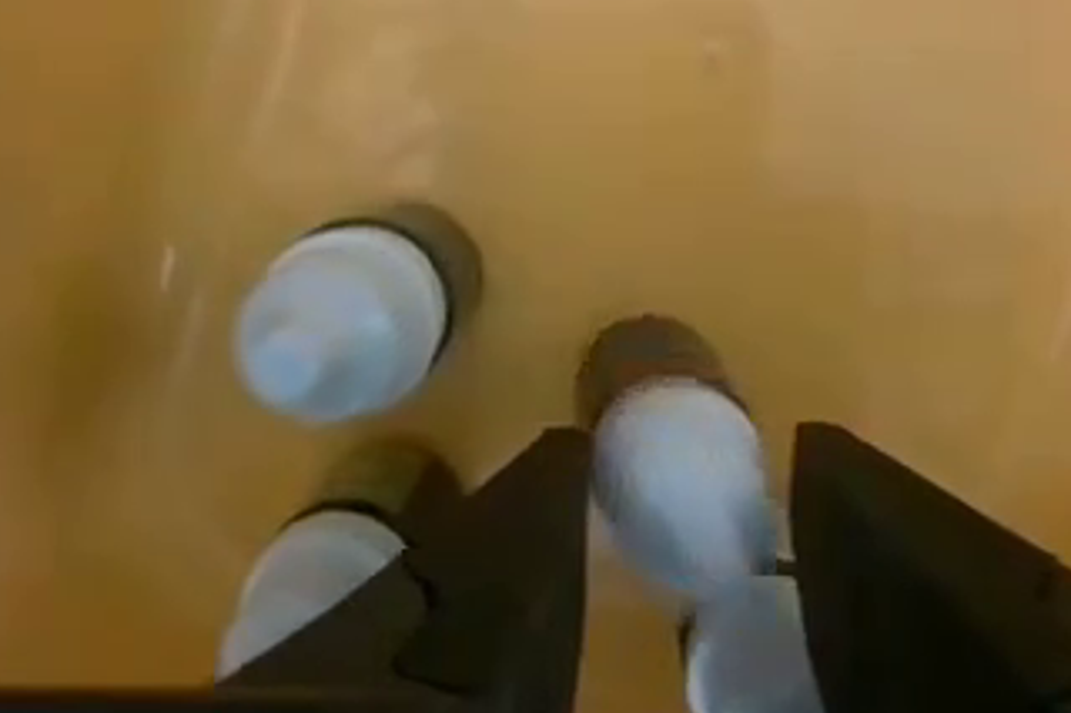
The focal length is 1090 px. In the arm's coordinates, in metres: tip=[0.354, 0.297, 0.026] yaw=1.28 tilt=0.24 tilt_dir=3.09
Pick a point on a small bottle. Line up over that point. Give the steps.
Small bottle: pixel (363, 302)
Going straight down, the gripper lands at: (699, 467)
Offset right in the image: about -0.030 m
Offset up in the image: about 0.018 m
Image right, in the arm's axes = (cos(yaw), sin(yaw)) = (cos(1.28), sin(1.28)) = (0.287, 0.958)
Image up, in the arm's axes = (-sin(yaw), cos(yaw)) = (-0.958, 0.287)
Move = offset right * image right + offset up * image up = -0.030 * (0.287, 0.958) + 0.018 * (-0.958, 0.287) = (-0.026, -0.024) m
Target = tip + move = (0.354, 0.297) + (-0.026, -0.024) = (0.328, 0.273) m
Distance to move = sqrt((-0.026)^2 + (-0.024)^2) = 0.035 m
Lined up already (within 0.02 m)? 0.035 >= 0.02, so no
